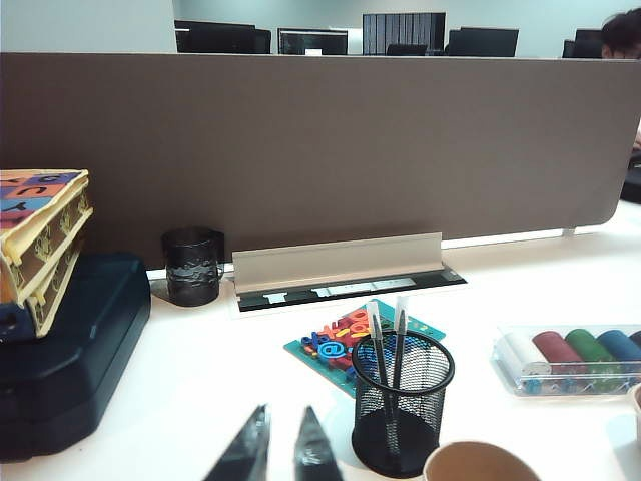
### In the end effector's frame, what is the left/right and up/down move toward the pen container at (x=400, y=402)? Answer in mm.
right by 65 mm, down by 215 mm

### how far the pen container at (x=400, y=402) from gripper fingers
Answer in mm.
around 299 mm

